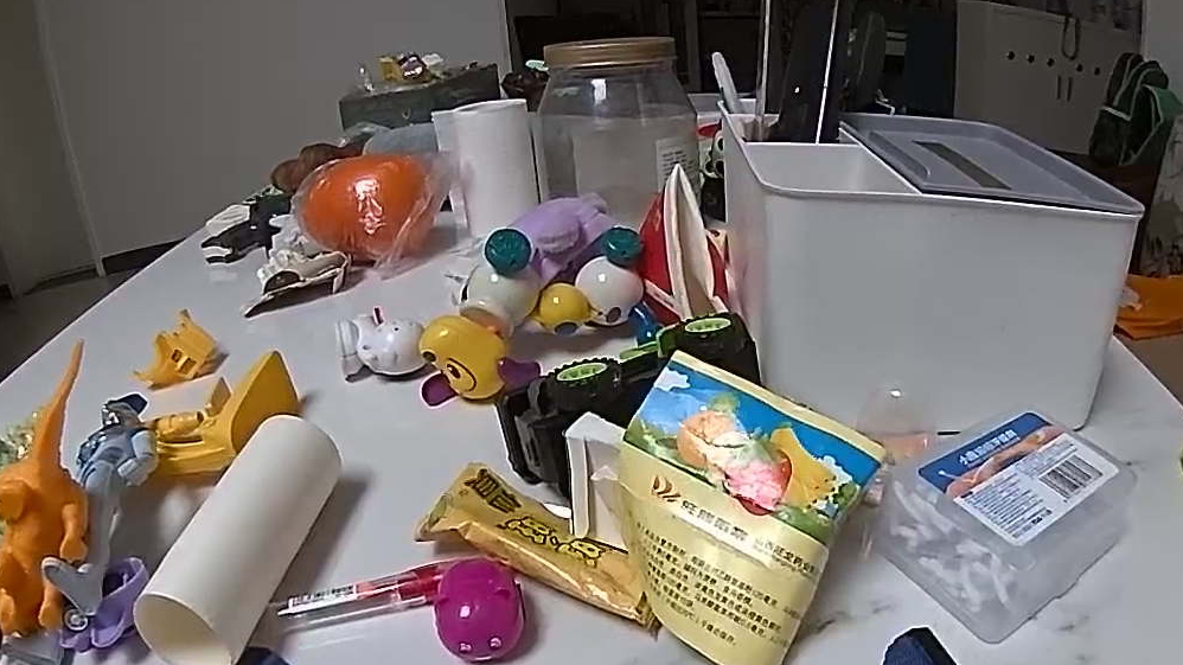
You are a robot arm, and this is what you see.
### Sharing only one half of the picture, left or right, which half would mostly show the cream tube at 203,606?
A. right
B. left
B

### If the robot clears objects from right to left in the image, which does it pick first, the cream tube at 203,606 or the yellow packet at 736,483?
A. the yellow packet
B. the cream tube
A

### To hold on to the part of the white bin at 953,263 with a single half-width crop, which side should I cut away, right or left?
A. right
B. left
B

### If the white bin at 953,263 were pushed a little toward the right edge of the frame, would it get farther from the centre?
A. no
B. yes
B

